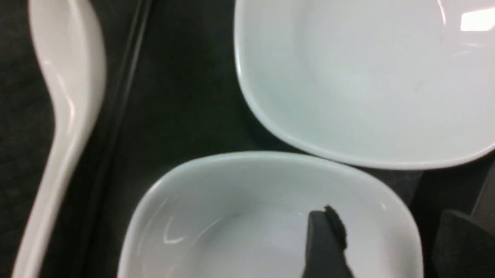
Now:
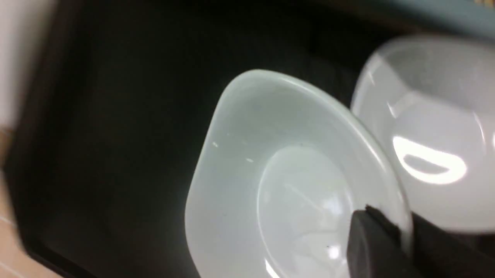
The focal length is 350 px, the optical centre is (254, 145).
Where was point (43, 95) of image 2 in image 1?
out of view
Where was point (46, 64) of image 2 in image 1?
out of view
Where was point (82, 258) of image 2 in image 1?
out of view
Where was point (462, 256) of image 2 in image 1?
on the gripper
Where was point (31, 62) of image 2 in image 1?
out of view
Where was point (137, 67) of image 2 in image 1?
out of view
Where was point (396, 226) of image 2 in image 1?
on the gripper
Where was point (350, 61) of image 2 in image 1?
out of view
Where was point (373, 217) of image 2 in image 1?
on the gripper
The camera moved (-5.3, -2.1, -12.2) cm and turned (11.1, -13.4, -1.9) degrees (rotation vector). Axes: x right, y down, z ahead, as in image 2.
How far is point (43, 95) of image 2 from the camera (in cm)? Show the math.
In image 1: out of view, so can't triangulate
Estimated depth ≈ 37.4 cm
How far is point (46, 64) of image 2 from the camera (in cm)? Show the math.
In image 1: out of view, so can't triangulate
Estimated depth ≈ 37.6 cm
